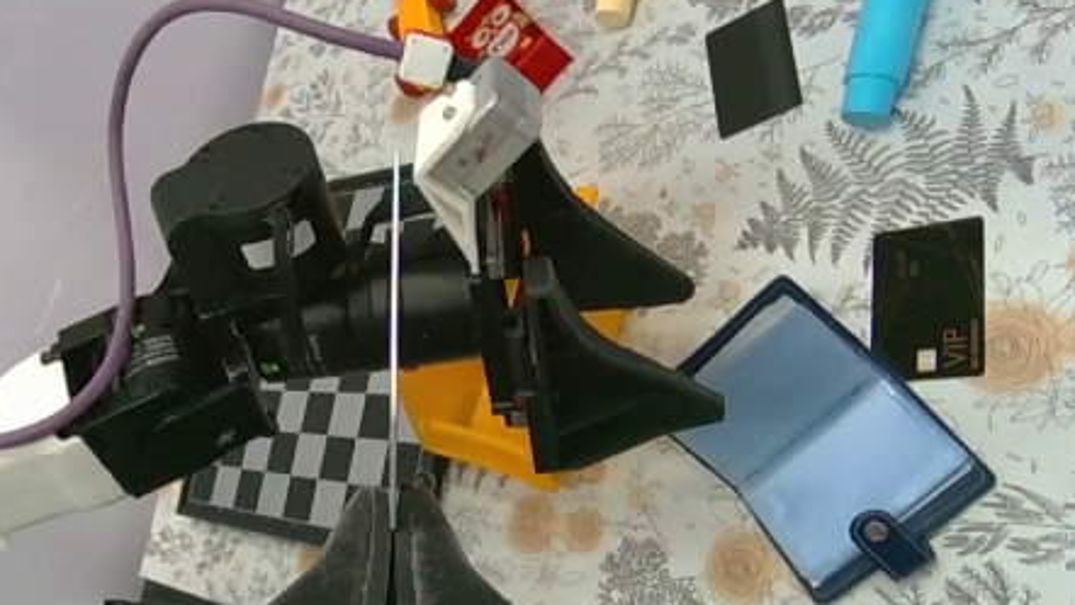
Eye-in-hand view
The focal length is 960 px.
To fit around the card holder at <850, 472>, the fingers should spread 4.0 inches.
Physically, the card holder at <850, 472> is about 5.8 inches in length.
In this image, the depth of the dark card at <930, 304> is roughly 19.2 inches.
